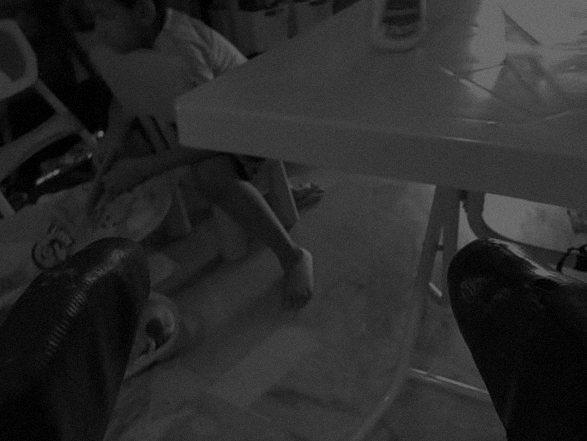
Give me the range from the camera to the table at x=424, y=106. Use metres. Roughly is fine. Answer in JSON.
{"estimate_m": 0.41}
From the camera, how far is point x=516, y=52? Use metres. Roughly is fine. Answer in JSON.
{"estimate_m": 0.52}
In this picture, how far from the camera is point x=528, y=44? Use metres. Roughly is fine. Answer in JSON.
{"estimate_m": 0.52}
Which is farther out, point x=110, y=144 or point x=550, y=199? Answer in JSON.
{"estimate": "point x=110, y=144"}
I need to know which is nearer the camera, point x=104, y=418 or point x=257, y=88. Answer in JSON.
{"estimate": "point x=104, y=418"}
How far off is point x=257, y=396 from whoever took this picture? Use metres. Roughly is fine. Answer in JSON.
{"estimate_m": 1.03}
